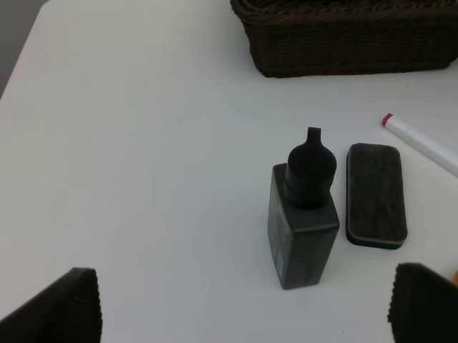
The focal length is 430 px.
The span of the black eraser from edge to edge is 5.2 centimeters.
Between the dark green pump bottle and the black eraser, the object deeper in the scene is the black eraser.
